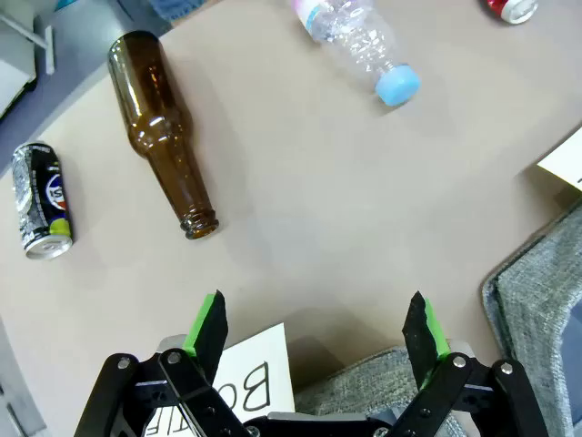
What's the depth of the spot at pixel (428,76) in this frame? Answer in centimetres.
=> 23.9cm
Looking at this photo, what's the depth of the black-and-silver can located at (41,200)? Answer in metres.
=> 0.252m
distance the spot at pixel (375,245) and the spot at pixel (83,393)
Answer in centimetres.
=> 32.5cm
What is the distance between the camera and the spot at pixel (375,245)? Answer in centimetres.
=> 23.5cm
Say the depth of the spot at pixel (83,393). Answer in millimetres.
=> 265mm
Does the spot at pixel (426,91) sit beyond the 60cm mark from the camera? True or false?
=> False
